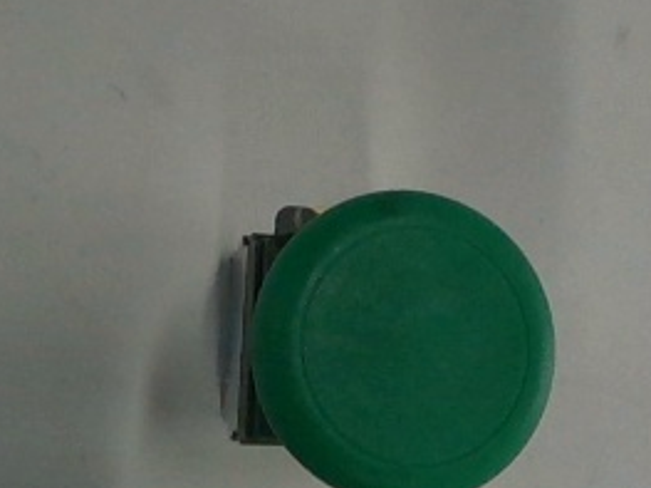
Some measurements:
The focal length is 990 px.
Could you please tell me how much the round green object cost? I'm sorry, but the photo doesn't show what it cost, so I can't tell.
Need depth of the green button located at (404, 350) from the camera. 0.117 meters
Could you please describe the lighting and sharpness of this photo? Dim and slightly blurry
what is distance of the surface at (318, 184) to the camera 0.192 meters
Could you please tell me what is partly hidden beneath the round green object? A dark, boxy part is under the round green object, sticking out on its left side.
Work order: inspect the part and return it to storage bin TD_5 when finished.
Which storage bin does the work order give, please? Storage bin TD_5
